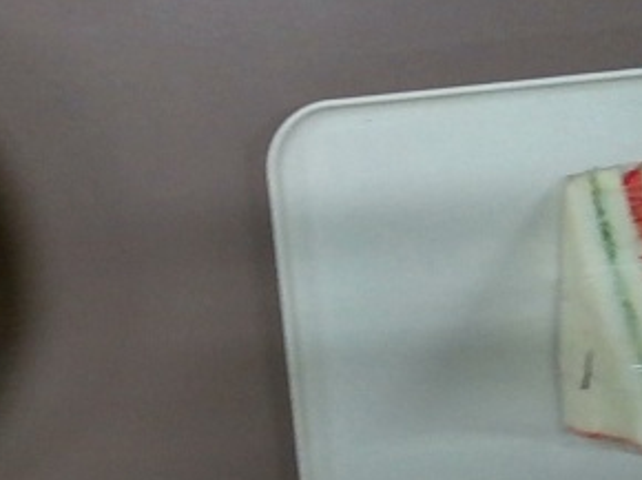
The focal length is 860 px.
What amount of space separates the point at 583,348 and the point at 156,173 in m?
0.236

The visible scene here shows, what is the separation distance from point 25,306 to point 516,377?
0.276 metres

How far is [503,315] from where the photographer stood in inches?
18.41

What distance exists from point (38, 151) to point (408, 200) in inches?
7.83

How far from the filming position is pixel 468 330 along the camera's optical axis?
47.0 cm

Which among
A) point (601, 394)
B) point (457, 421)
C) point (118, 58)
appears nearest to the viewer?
point (601, 394)

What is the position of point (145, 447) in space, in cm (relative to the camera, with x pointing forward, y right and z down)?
(49.1, -10.3, 12.2)

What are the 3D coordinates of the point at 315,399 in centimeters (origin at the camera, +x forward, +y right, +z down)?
(48.0, -0.4, 9.0)

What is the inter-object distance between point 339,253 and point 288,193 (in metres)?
0.042

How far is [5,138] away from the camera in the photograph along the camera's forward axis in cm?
45.4

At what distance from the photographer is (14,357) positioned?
48.1 cm

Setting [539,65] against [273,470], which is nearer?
[539,65]

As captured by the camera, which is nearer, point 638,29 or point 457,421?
point 638,29

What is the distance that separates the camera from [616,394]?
39.7cm

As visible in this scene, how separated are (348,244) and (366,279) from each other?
2.2cm

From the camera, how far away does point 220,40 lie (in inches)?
17.38

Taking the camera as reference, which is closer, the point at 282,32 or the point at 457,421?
the point at 282,32

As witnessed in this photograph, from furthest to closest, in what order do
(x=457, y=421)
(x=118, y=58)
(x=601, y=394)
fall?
1. (x=457, y=421)
2. (x=118, y=58)
3. (x=601, y=394)

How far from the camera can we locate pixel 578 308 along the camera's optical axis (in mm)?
431

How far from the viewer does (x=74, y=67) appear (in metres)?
0.445

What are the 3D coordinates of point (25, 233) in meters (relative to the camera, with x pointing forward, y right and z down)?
(0.464, -0.164, -0.004)

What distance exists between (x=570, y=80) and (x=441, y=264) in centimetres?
11.1

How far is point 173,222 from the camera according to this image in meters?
0.462
